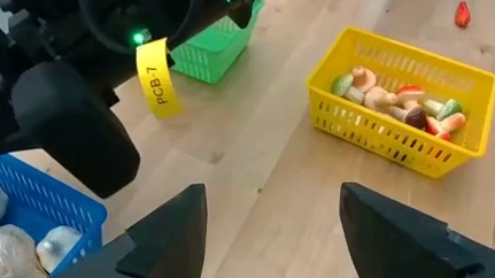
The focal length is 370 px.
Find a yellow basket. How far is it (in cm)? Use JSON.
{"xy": [403, 66], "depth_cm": 37.6}
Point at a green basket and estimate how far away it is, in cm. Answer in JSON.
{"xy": [205, 56], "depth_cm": 37.1}
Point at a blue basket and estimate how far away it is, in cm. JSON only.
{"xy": [46, 205], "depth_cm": 27.9}
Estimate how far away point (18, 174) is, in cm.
27.2
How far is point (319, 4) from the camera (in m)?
0.520
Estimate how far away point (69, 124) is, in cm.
15.0
